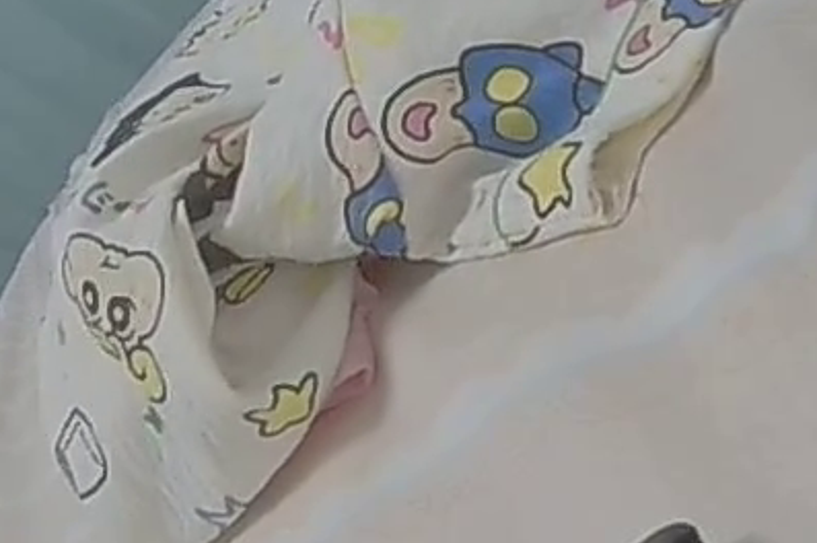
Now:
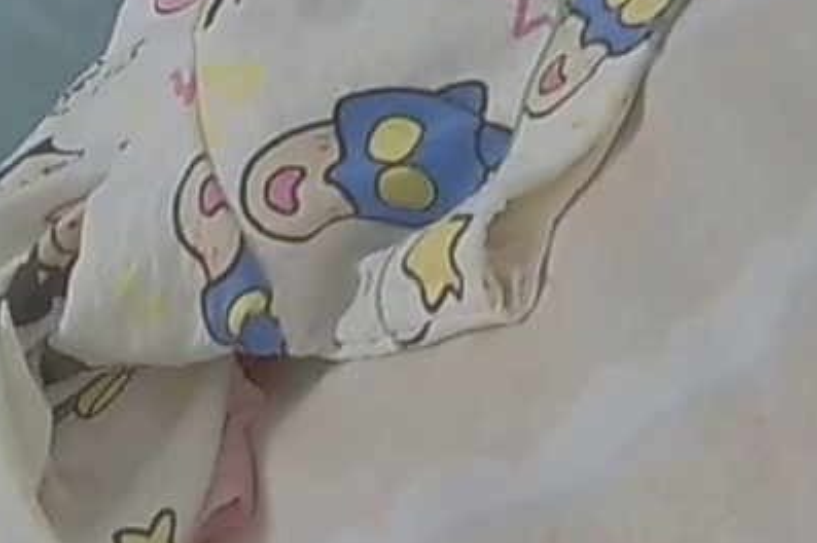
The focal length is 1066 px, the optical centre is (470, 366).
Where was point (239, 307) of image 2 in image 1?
[376, 214]
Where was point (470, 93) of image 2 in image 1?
[568, 51]
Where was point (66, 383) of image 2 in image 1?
[223, 272]
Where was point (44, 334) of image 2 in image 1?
[209, 229]
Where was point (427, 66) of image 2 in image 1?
[534, 28]
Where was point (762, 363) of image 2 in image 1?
[803, 241]
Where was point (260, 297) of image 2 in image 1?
[393, 207]
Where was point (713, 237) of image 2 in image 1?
[768, 160]
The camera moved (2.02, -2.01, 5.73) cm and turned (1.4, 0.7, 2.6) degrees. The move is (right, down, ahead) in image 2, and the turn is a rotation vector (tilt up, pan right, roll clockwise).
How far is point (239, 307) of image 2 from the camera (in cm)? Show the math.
In image 1: (376, 214)
Lens distortion: small
Corrected for the turn = (376, 214) rotated by (-1.4, -0.7, -2.6) degrees = (357, 245)
Parallax in x = 357 − 239 = 118 px
Pixels from centre = 357 − 470 = -113 px
Depth = (focal length × move right − pixels from centre × move ahead) / parallax = (1066 × 2.02 − (-113) × 5.73) / 118 = (2153.32 − (-647.49)) / 118 = 2800.81 / 118 = 23.7 cm
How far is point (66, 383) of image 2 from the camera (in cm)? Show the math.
In image 1: (223, 272)
Lens distortion: too large to triangulate
Depth ≈ 23.7 cm
